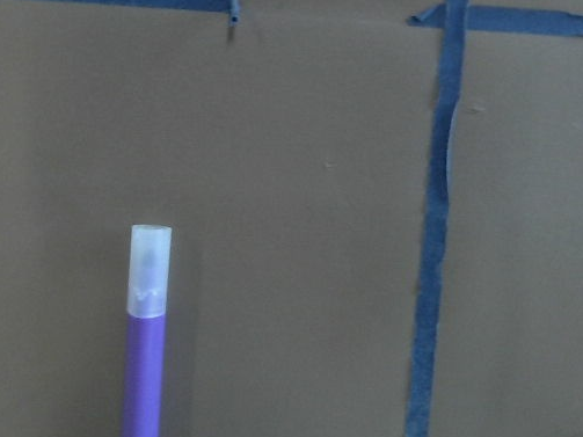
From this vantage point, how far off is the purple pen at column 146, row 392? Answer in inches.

Roughly 8.7 in.

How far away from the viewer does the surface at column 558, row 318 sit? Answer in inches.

Roughly 8.9 in from the viewpoint.

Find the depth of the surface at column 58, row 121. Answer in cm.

Around 20.3 cm.

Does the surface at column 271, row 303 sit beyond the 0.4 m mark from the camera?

Nope

